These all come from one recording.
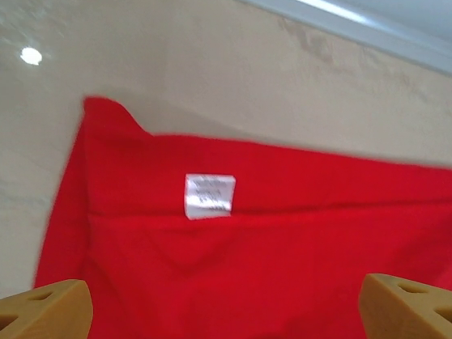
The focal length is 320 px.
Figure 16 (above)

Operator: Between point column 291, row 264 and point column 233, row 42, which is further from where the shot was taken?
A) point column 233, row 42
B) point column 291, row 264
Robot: A
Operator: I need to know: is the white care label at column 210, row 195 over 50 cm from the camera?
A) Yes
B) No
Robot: B
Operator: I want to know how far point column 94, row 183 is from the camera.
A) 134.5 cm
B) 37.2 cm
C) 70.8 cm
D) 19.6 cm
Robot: D
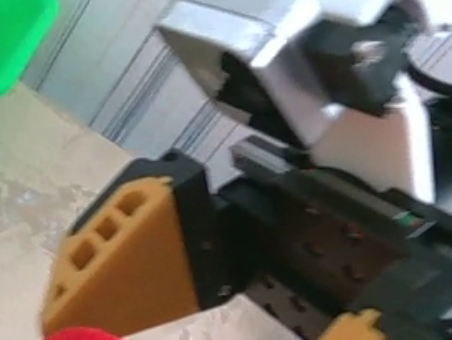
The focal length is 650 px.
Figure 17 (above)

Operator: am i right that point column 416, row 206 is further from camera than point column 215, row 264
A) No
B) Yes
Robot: A
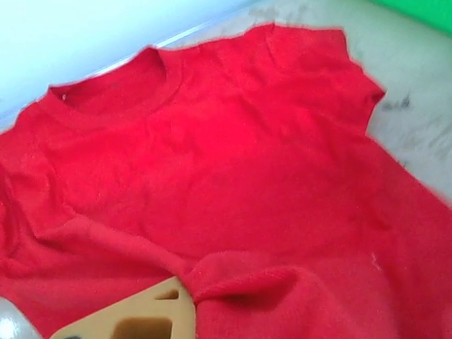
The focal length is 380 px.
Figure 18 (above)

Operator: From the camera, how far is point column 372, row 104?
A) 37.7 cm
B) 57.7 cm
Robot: A
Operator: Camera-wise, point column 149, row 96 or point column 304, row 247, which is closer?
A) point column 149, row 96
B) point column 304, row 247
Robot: B
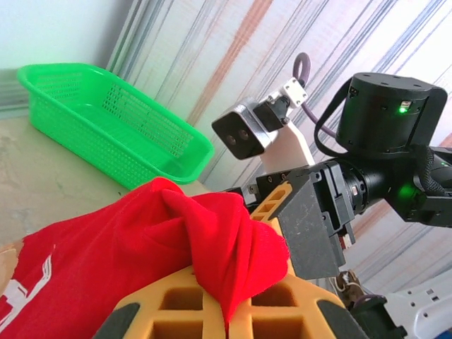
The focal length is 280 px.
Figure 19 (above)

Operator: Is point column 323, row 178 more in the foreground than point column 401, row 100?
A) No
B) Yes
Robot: B
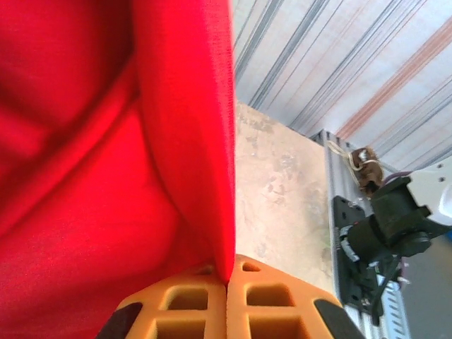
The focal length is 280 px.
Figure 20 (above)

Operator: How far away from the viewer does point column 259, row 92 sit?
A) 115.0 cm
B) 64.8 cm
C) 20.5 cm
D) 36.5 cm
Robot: B
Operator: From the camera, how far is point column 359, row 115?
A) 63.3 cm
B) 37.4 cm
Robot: A
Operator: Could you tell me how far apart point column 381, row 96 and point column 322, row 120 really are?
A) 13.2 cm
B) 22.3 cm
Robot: A
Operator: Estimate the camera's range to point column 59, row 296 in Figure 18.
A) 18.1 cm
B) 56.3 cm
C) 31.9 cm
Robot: C
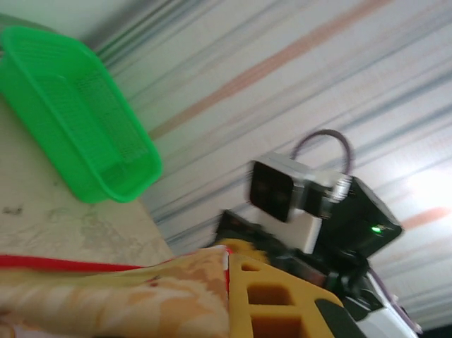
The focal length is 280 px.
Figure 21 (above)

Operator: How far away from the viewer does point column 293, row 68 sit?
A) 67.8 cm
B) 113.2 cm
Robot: A
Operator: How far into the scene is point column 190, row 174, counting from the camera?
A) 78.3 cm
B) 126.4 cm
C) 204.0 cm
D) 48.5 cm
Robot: A
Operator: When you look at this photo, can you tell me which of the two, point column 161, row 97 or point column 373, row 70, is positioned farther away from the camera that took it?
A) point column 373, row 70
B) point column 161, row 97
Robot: B
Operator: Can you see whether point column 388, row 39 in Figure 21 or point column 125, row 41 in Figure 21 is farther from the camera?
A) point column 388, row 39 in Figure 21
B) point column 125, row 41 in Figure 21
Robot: B
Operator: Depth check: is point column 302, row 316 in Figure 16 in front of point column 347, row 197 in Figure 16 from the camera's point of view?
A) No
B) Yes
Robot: B
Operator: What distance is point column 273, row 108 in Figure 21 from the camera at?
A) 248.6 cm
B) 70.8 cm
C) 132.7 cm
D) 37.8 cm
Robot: B
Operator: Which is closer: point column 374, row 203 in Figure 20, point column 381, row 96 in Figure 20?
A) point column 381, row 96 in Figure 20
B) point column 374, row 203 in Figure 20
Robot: B
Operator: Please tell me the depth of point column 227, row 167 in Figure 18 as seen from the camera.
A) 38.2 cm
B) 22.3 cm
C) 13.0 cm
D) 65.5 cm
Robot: A
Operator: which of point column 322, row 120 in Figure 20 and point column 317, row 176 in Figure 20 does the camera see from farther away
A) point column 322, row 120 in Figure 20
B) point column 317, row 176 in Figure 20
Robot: A
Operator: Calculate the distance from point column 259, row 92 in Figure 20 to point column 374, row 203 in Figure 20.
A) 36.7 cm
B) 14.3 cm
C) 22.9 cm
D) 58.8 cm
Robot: A
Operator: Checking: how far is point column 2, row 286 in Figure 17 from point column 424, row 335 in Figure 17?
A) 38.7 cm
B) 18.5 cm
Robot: A
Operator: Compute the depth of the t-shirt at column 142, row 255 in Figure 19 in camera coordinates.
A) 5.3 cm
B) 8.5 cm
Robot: B
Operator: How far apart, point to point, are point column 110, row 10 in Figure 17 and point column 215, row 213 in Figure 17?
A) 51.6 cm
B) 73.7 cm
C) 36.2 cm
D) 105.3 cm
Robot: A
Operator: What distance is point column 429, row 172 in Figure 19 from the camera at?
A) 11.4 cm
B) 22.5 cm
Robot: B
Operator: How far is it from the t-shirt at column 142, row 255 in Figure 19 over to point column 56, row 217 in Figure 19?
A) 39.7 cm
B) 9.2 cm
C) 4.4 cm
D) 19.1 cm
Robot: A
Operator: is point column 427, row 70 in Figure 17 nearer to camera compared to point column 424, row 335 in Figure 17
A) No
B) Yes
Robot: A
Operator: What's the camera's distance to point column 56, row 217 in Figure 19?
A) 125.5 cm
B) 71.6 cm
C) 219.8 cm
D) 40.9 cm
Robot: D
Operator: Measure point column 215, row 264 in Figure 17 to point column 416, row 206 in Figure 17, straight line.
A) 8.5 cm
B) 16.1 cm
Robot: A
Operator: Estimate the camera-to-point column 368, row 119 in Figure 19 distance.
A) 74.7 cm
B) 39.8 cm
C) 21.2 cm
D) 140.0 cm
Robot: C
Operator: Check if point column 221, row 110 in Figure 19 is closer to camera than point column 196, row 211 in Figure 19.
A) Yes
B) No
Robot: B
